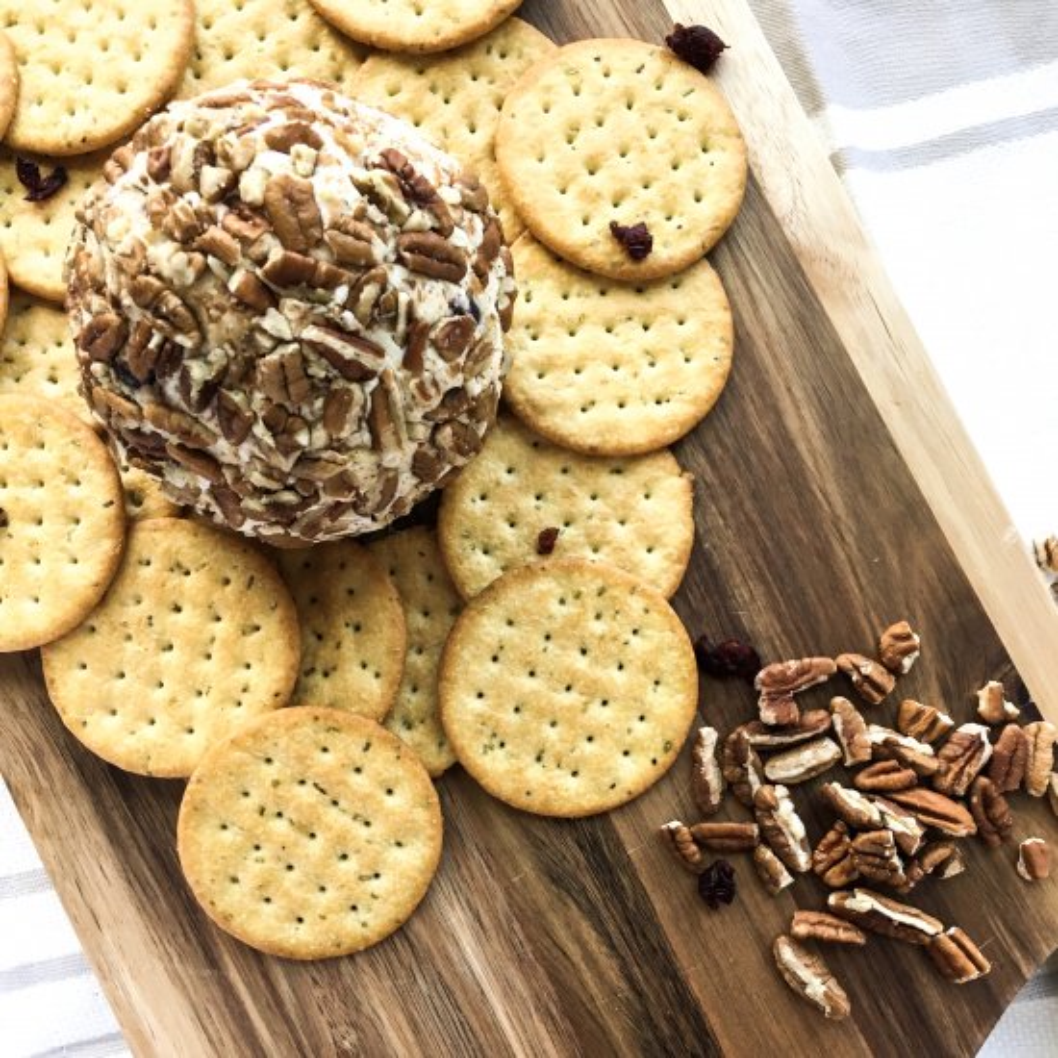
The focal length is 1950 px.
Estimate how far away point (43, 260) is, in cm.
46.8
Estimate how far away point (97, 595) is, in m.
0.458
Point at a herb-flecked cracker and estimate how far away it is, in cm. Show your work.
Position in the image: (310, 833)
Edge pixels: (179, 849), (441, 820)
Span in pixels = √((441 − 179)² + (849 − 820)²) = 264 px
Actual span ≈ 6.2 cm
Depth = focal length × actual span / span in pixels = 1950 × 6.2 / 264 = 45.8 cm
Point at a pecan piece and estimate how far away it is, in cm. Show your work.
Position in the image: (885, 916)
Edge pixels: (828, 897), (941, 932)
Span in pixels = √((941 − 828)² + (932 − 897)²) = 118 px
Actual span ≈ 2.8 cm
Depth = focal length × actual span / span in pixels = 1950 × 2.8 / 118 = 46.3 cm
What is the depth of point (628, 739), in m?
0.467
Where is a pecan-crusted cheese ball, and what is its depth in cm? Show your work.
Position in the image: (291, 308)
Edge pixels: (164, 112), (414, 501)
Span in pixels = √((414 − 164)² + (501 − 112)²) = 462 px
Actual span ≈ 9.5 cm
Depth = focal length × actual span / span in pixels = 1950 × 9.5 / 462 = 40.1 cm
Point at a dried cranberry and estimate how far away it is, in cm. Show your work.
Position in the image: (728, 658)
Edge pixels: (695, 649), (762, 666)
Span in pixels = √((762 − 695)² + (666 − 649)²) = 69 px
Actual span ≈ 1.7 cm
Depth = focal length × actual span / span in pixels = 1950 × 1.7 / 69 = 48.0 cm
